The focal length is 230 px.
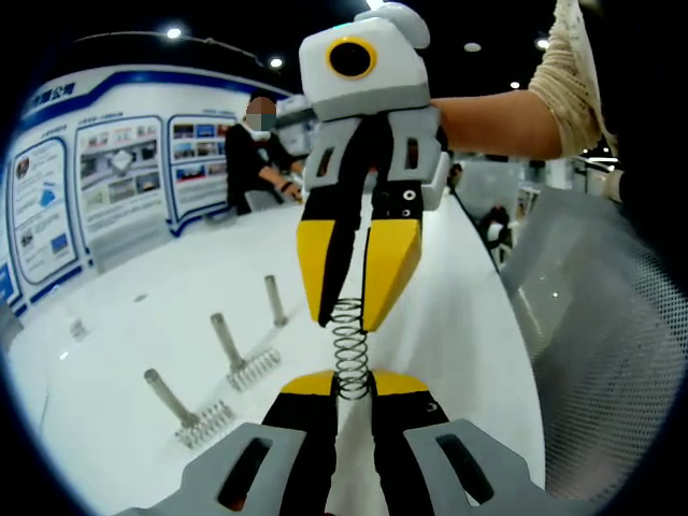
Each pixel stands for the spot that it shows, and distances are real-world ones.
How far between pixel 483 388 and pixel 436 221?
602mm

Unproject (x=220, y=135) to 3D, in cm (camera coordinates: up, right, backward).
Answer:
(143.2, -142.7, -197.3)

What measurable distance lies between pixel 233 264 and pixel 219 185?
220.1cm

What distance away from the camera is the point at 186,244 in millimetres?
712

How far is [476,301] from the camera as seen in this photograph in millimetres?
253

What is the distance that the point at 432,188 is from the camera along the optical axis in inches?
3.82

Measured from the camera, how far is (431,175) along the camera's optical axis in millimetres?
97

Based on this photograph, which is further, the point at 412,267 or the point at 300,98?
the point at 300,98

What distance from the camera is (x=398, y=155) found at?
0.107m

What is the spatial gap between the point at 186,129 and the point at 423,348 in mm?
2593

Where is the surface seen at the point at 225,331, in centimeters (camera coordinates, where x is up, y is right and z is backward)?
(-5.7, -10.2, -16.4)

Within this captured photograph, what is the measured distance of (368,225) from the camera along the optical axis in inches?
26.83

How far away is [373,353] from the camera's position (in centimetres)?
19.8

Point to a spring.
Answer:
[350,343]

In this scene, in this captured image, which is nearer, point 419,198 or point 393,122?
point 419,198

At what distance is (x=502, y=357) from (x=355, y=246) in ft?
1.225

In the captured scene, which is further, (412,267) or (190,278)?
(190,278)

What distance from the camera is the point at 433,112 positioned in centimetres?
11.0
